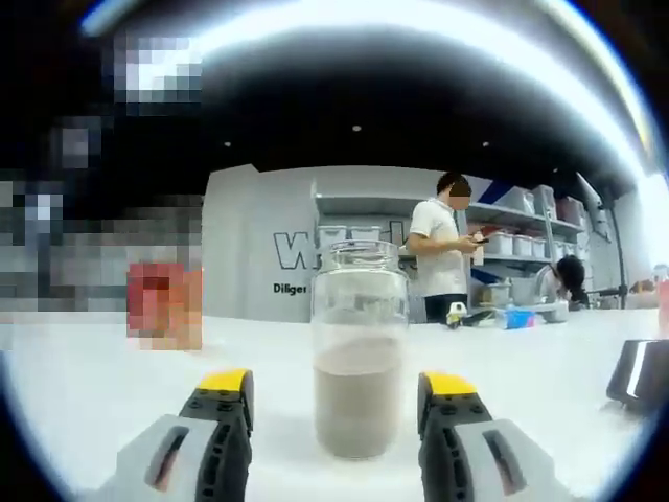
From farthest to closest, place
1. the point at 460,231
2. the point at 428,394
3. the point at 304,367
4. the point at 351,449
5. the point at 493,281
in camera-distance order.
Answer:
the point at 493,281 > the point at 460,231 > the point at 304,367 > the point at 351,449 > the point at 428,394

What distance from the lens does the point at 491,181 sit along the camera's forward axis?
8.605ft

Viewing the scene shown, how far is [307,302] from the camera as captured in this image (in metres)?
2.607

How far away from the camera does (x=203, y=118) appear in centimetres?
166.3

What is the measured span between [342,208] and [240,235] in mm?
1308

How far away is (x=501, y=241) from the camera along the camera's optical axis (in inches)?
74.70

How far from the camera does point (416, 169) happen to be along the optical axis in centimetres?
267.5

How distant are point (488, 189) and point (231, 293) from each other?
12.820 feet

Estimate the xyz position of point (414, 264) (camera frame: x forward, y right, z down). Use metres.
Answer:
(2.511, 0.928, -0.091)

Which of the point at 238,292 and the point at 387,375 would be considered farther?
the point at 238,292

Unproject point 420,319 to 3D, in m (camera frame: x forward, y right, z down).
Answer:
(1.784, 0.730, 0.413)

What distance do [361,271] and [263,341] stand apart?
0.492m

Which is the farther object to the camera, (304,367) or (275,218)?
(275,218)

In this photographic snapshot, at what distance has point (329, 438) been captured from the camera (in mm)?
139

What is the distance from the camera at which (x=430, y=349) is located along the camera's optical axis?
46.1 centimetres

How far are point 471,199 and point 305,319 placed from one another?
2799 mm

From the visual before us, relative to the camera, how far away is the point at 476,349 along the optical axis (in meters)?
0.407
